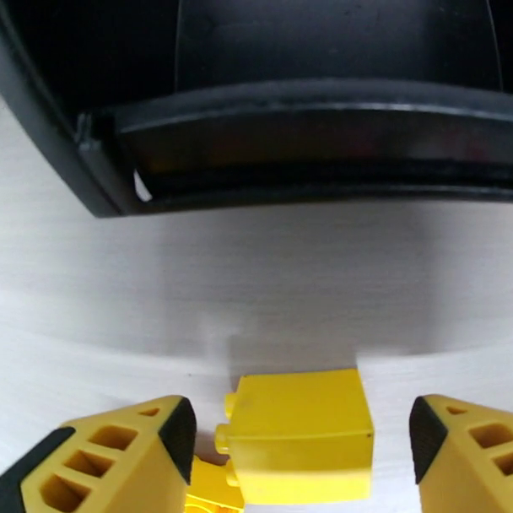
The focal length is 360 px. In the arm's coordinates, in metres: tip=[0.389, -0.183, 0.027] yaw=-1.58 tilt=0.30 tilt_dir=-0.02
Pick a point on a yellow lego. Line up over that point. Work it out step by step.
Yellow lego: at (306, 451)
Going straight down, the gripper lands at: (299, 424)
Offset right in the image ≈ 0.001 m
Offset up in the image ≈ 0.002 m
Image right, in the arm's axes = (cos(yaw), sin(yaw)) = (cos(-1.58), sin(-1.58)) = (-0.009, -1.000)
Image up, in the arm's axes = (-sin(yaw), cos(yaw)) = (1.000, -0.009)
Move = offset right * image right + offset up * image up = 0.001 * (-0.009, -1.000) + 0.002 * (1.000, -0.009) = (0.002, -0.001) m
New position = tip + move = (0.389, -0.183) + (0.002, -0.001) = (0.391, -0.184) m
Length of the move = sqrt(0.002^2 + (-0.001)^2) = 0.002 m
Lined up before the move (within 0.02 m)? 0.002 < 0.02, so yes
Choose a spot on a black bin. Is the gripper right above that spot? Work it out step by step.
Black bin: at (44, 126)
Going straight down, the gripper lands at: (299, 424)
Offset right in the image ≈ -0.040 m
Offset up in the image ≈ 0.075 m
Image right, in the arm's axes = (cos(yaw), sin(yaw)) = (cos(-1.58), sin(-1.58)) = (-0.009, -1.000)
Image up, in the arm's axes = (-sin(yaw), cos(yaw)) = (1.000, -0.009)
Move = offset right * image right + offset up * image up = -0.040 * (-0.009, -1.000) + 0.075 * (1.000, -0.009) = (0.075, 0.039) m
New position = tip + move = (0.389, -0.183) + (0.075, 0.039) = (0.464, -0.144) m
Length of the move = sqrt(0.075^2 + 0.039^2) = 0.085 m
Lined up (within 0.02 m)? 0.085 >= 0.02, so no
